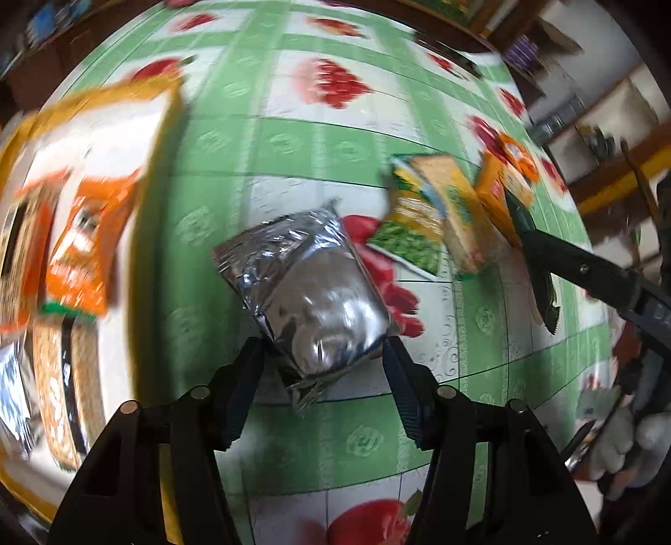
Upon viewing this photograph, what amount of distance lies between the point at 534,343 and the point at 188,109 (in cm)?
37.0

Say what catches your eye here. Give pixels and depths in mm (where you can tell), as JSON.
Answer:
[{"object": "yellow tray", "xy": [139, 168]}, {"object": "green pea snack packet", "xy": [415, 227], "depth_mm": 160}, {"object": "silver foil snack packet", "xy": [310, 289], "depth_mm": 106}]

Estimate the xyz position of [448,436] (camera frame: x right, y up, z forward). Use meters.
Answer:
(0.035, -0.044, 0.055)

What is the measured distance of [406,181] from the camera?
16.5 cm

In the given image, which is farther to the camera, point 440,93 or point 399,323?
point 440,93

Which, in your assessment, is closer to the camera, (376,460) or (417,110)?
(376,460)

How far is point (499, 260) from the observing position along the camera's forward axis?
0.623 feet

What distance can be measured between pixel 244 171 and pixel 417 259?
125mm

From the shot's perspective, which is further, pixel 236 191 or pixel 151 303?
pixel 236 191

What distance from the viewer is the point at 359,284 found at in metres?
0.112

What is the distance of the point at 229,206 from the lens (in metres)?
0.144

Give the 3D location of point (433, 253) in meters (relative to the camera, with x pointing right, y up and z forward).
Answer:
(0.073, 0.015, 0.160)

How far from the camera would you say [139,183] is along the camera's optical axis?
0.385 feet

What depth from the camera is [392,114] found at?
0.204m

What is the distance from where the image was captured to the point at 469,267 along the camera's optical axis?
0.537ft

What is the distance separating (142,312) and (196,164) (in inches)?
4.06

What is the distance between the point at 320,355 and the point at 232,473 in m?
0.090

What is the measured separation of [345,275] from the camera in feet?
0.366
